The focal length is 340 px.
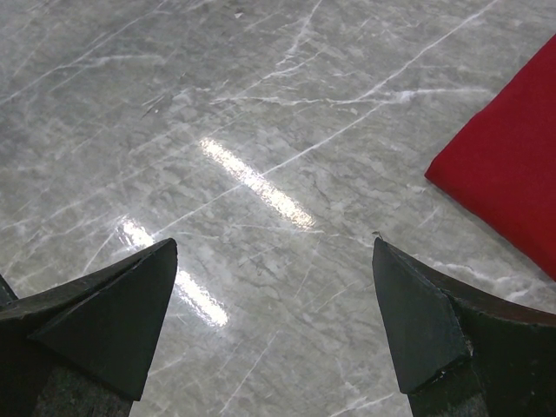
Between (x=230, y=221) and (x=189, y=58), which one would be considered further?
(x=189, y=58)

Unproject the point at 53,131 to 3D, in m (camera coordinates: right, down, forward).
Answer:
(-0.290, -0.094, 0.424)

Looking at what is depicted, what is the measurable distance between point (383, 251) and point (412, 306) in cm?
3.3

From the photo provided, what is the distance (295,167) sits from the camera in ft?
1.16

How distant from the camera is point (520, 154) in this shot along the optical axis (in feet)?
0.94

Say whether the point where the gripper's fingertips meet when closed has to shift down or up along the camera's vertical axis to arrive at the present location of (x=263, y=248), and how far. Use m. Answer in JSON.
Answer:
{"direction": "down", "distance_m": 0.023}

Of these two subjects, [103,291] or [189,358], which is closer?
[103,291]

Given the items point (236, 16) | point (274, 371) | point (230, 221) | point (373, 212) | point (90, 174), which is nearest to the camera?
point (274, 371)

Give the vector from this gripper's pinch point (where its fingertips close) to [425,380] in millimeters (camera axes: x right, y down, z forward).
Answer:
(43, 29, -57)

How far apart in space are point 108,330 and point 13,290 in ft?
1.24

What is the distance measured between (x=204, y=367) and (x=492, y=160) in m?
0.32

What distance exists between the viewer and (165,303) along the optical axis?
0.14 m

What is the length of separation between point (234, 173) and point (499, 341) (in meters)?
0.32

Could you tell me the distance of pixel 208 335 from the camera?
322 millimetres

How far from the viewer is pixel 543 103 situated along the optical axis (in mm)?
301

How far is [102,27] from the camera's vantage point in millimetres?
460

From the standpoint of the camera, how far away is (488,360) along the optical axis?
0.06 metres

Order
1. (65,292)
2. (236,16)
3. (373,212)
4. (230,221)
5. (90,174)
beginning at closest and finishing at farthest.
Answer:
(65,292), (373,212), (230,221), (90,174), (236,16)

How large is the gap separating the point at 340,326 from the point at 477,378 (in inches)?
9.79

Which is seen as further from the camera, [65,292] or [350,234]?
[350,234]

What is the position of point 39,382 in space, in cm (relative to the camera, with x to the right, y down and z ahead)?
(-5.0, 3.6, 6.8)

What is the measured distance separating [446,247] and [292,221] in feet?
0.47

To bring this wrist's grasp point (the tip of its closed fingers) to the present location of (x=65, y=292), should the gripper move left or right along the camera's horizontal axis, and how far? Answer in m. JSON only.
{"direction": "left", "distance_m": 0.052}

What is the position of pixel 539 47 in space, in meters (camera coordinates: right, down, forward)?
(0.262, -0.164, 0.347)

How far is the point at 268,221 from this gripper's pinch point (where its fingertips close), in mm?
195

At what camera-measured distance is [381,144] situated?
1.136 feet

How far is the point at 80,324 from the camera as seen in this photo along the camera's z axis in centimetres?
8.1
